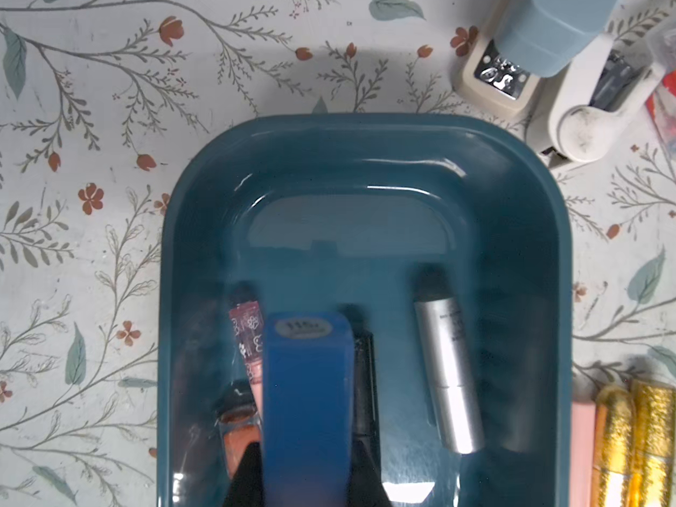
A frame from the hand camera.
Can you tell how far the silver metal tube at [451, 374] is from the camera? Tell me briefly.
19.3 cm or so.
What depth would a depth sensor at the camera report for the point at [675, 153]? Tell me briefly.
21.6 cm, roughly.
What distance is the blue-to-pink gradient plastic lipstick tube at [307, 379] from the camera at? Tell me briefly.
Around 7.3 cm.
What distance is the point at [71, 207] from the camera at? Answer in a sentence.
That's 20.3 cm.
Report the depth value at the point at [328, 421]. Tell me briefly.
Approximately 7.5 cm.
